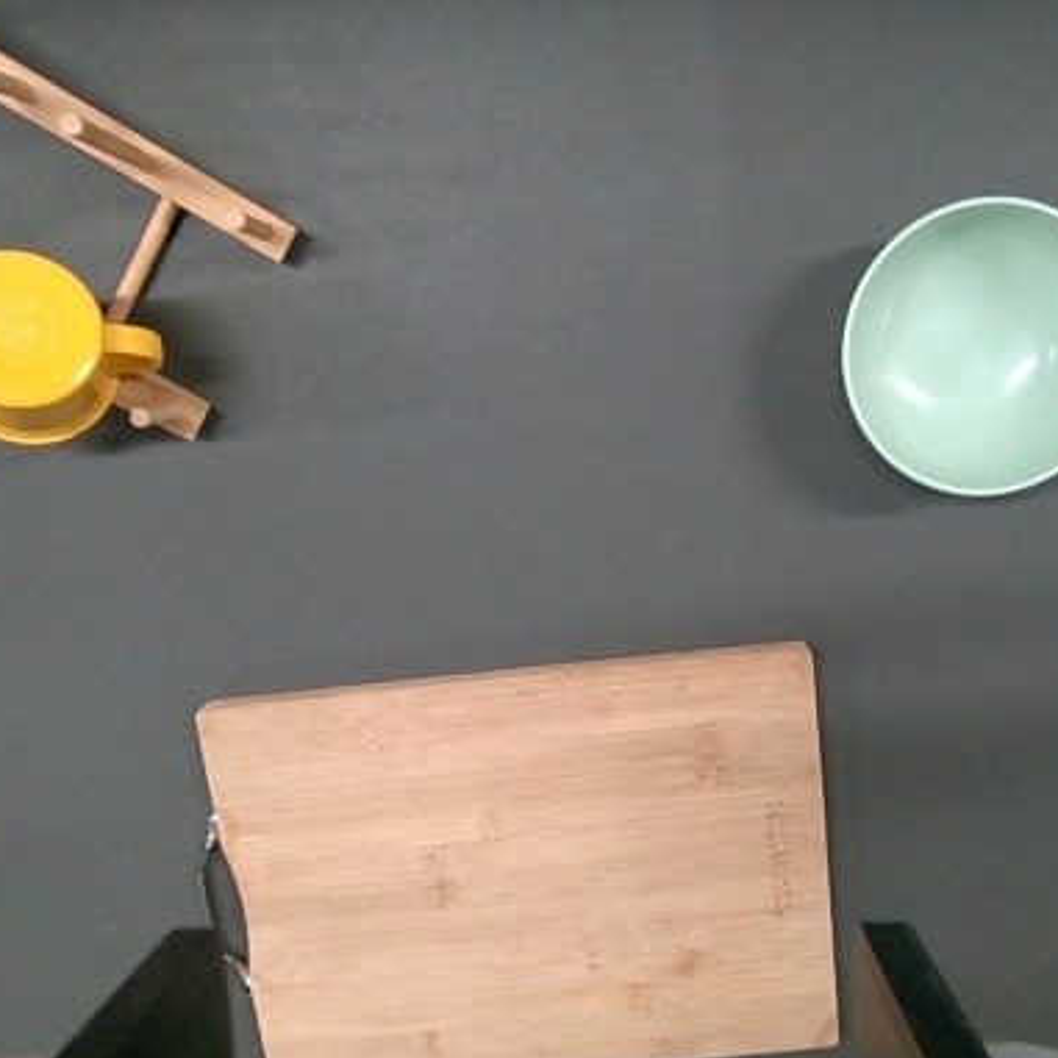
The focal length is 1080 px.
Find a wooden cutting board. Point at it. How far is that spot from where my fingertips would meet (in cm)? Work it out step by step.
Where the fingertips would meet: at (546, 993), depth ~ 16.4 cm
Wooden cutting board: at (540, 867), depth ~ 59.1 cm
Forward = object depth - fingertip depth = 59.1 - 16.4 = 42.7 cm
Right of the fingertips ~ -3.0 cm
Down from the fingertips ~ 9.2 cm
Distance = sqrt(forward**2 + right**2 + down**2) = sqrt(42.7**2 + (-3.0)**2 + 9.2**2) = 43.8 cm
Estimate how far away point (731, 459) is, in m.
0.56
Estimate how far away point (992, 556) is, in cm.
56.7
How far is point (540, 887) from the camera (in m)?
0.59
